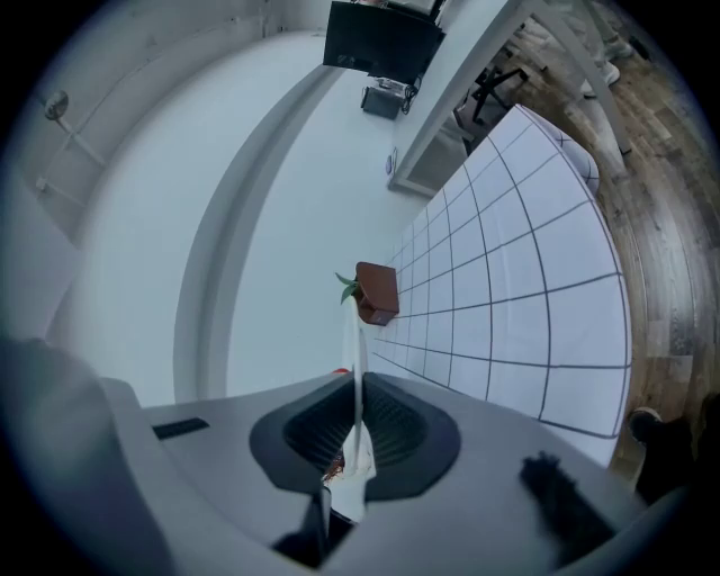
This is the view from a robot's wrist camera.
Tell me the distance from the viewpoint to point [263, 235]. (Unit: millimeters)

653

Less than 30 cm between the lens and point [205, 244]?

no

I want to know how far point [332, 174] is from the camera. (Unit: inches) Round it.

30

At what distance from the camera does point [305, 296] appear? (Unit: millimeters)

665

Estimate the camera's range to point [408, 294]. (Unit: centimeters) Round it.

40

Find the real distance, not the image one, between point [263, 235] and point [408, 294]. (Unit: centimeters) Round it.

64

